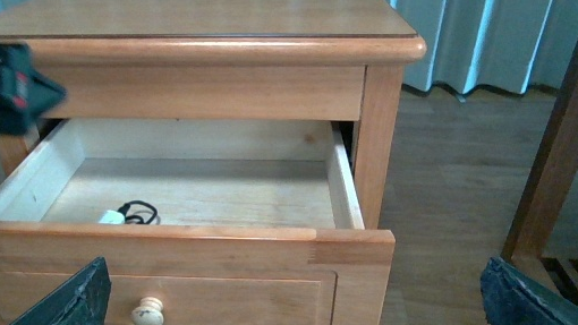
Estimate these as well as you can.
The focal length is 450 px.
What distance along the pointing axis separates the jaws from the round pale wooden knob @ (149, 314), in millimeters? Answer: 165
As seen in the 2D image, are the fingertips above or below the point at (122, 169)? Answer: below
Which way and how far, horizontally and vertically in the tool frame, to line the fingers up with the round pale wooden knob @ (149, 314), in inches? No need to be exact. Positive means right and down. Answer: -3, 8
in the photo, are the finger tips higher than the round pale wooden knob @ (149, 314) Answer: yes
